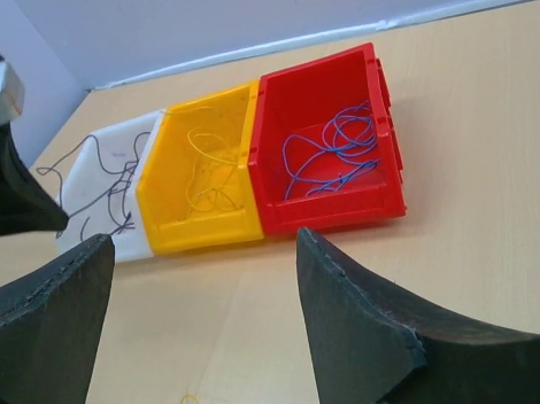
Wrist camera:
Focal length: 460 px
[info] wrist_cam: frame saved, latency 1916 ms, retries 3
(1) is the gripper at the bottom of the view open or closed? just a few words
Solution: it's open
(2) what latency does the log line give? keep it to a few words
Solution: 1916 ms
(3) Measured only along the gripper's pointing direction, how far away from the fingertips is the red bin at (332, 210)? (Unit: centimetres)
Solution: Around 14.0 cm.
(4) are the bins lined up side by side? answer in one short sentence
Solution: yes, they're lined up next to each other.
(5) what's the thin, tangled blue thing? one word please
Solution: cable
